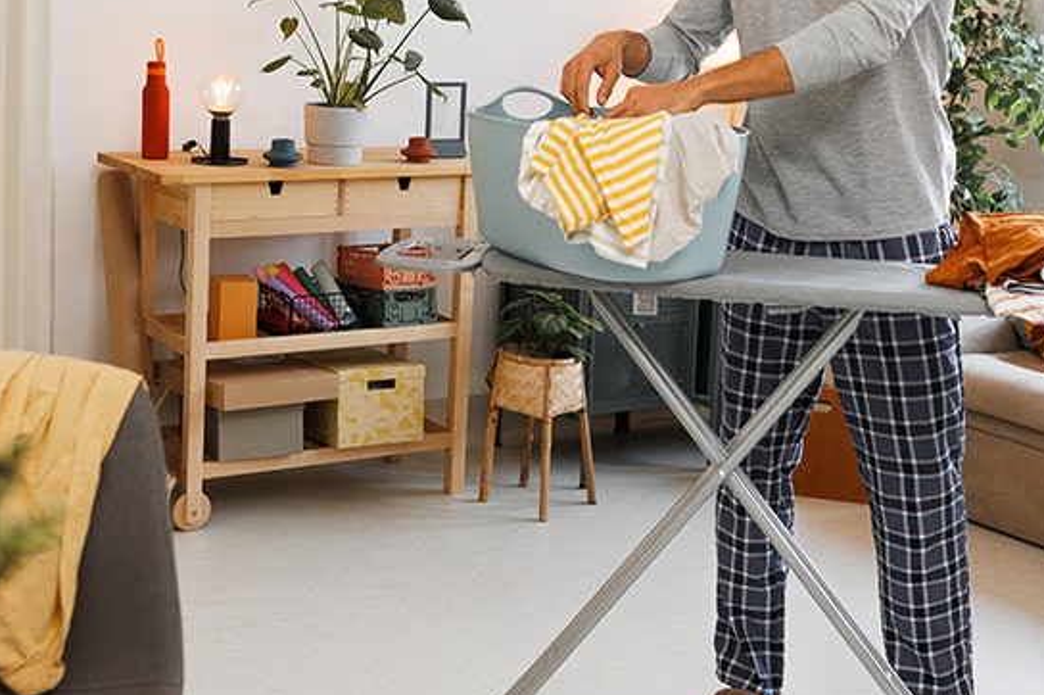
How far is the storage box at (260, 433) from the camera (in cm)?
439.1
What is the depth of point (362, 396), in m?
4.547
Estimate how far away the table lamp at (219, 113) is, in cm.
437.5
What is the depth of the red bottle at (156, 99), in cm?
442.6
